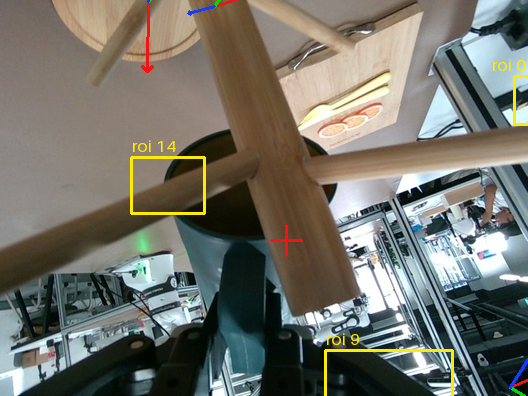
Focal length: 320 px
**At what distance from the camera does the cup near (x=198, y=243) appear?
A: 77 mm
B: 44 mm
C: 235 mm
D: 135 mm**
D

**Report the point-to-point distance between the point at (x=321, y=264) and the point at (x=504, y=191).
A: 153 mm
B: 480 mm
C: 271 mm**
B

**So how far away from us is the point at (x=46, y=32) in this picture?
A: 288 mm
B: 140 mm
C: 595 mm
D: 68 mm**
A

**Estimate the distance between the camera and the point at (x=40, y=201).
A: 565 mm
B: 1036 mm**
A

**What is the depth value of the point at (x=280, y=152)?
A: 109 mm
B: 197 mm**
A

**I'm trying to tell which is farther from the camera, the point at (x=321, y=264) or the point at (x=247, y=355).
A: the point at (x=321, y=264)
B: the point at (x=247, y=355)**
B

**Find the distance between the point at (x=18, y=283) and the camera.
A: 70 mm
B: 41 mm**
A

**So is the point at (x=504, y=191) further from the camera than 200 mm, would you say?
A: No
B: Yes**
B

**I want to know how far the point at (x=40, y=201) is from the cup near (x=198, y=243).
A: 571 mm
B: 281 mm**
A

